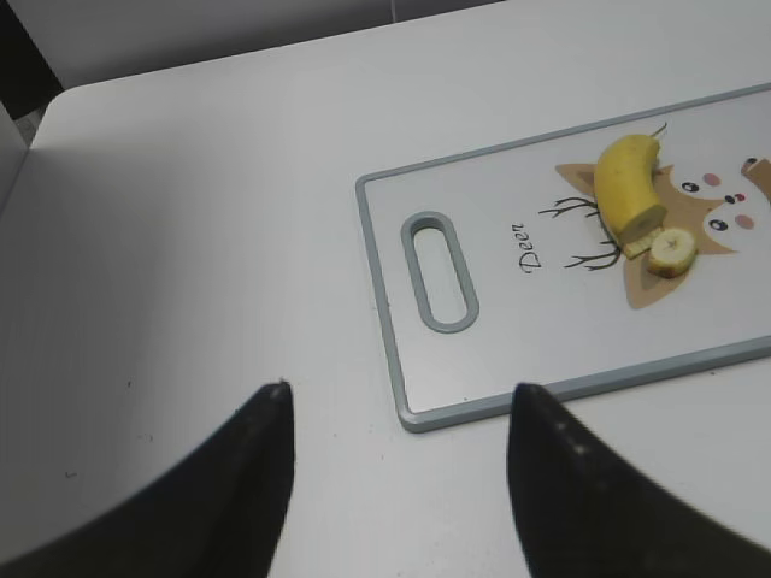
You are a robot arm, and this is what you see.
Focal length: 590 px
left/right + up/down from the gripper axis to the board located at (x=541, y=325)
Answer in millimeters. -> It's 91 mm to the right and 88 mm down in the gripper's frame.
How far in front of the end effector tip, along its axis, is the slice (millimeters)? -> About 257 mm along the axis.
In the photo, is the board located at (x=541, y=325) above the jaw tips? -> Yep.
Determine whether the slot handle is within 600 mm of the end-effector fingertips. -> yep
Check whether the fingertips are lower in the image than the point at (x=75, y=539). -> Nope.
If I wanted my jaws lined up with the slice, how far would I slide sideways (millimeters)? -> For the slice: 174 mm to the right.
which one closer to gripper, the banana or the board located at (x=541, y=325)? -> closer: the board
